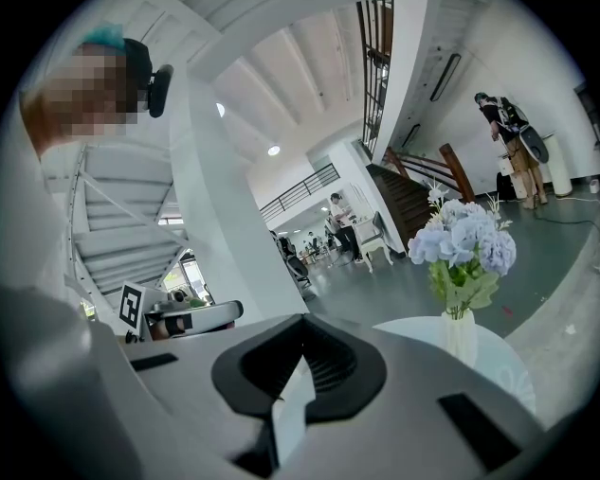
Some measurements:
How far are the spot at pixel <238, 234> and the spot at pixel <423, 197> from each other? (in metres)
3.3 metres.
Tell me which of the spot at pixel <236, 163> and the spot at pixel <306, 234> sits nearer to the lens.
The spot at pixel <236, 163>.
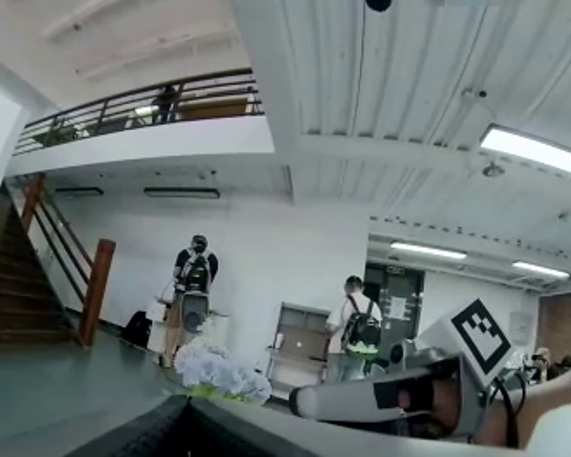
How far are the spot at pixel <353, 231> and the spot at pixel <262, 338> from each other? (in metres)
1.8 metres.
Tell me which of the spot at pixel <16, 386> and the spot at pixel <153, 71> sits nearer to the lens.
The spot at pixel <16, 386>.
